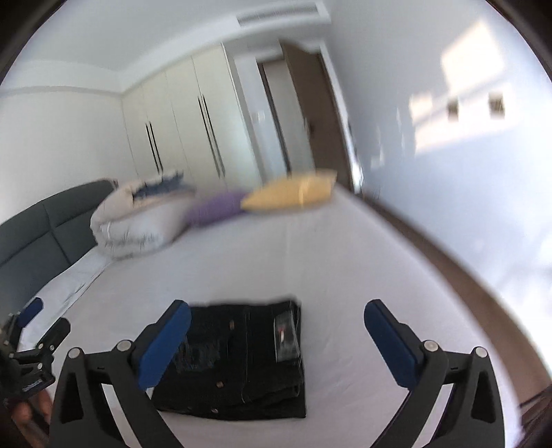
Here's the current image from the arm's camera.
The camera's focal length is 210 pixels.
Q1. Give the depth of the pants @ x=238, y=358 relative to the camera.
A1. 31.3 cm

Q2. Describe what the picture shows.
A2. A two-fingered gripper is held over a bed with a folded black garment on its pale sheet, with pillows or bedding, a wardrobe and an open door in the background.

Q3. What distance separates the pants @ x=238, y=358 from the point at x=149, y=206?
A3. 100.2 cm

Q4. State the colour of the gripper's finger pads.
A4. Blue

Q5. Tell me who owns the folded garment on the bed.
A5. Can't tell from the photo

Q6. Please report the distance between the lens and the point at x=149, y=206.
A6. 100.8 cm

